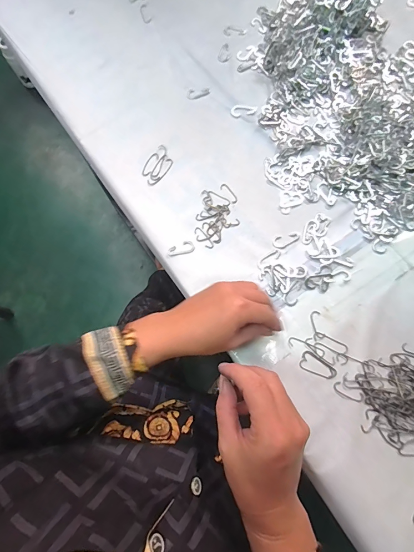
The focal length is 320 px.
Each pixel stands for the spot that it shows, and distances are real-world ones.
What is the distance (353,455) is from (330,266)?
0.735 feet

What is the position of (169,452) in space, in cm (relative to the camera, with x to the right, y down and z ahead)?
(-3.5, 16.6, 30.2)

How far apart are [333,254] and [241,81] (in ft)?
1.060

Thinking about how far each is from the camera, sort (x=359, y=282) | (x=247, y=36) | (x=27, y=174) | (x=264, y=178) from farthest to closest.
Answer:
(x=27, y=174), (x=247, y=36), (x=264, y=178), (x=359, y=282)

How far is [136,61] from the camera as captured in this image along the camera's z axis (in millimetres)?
542

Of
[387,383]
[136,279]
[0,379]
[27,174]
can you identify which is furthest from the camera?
[27,174]

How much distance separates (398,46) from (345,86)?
134mm

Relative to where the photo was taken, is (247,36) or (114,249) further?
(114,249)

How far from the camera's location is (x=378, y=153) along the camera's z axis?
1.472 ft

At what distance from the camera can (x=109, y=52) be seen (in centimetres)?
54.6

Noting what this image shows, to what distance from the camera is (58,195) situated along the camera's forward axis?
4.718ft

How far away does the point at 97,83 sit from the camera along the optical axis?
1.703ft

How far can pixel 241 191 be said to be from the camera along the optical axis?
462 mm

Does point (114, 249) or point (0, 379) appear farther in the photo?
point (114, 249)

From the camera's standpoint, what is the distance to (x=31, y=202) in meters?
1.430

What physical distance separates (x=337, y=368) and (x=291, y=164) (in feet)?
0.946

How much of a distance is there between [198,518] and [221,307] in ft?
0.556

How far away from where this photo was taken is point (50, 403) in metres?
0.290

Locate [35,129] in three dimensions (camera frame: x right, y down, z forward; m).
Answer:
(-0.812, -0.695, 1.502)

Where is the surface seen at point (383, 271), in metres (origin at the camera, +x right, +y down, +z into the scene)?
(0.231, -0.006, 0.421)

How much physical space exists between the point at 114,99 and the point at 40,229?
3.359 ft

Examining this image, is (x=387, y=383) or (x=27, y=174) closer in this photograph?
(x=387, y=383)

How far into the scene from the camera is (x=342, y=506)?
0.353m
